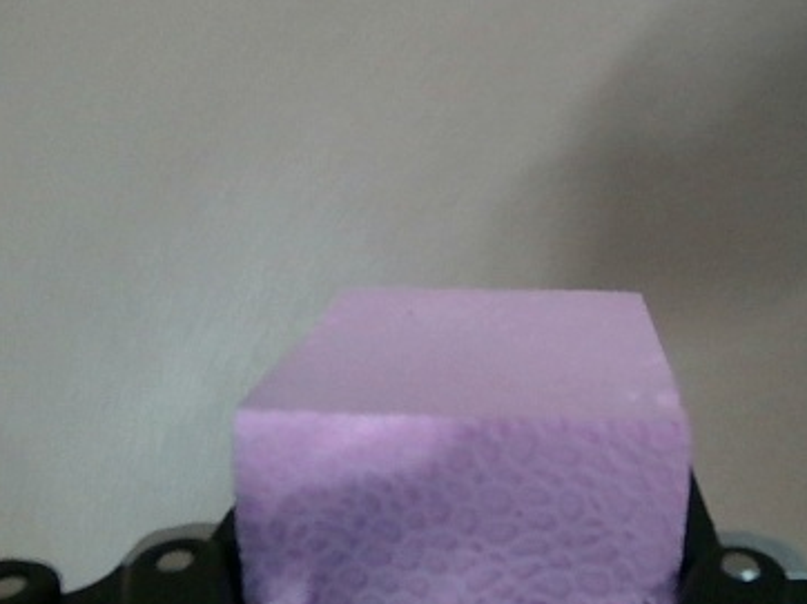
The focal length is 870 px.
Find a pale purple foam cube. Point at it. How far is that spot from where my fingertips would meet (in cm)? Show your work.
Where the fingertips would meet: at (481, 510), depth ≈ 16.4 cm
Pale purple foam cube: at (467, 458), depth ≈ 11.2 cm
Forward = object depth - fingertip depth = 11.2 - 16.4 = -5.2 cm
Right of the fingertips ≈ 0.1 cm
Down from the fingertips ≈ -2.7 cm
Distance = √(forward² + right² + down²) = √((-5.2)² + 0.1² + (-2.7)²) = 5.9 cm
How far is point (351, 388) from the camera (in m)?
0.121
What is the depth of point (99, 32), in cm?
26.7
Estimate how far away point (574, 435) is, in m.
0.111
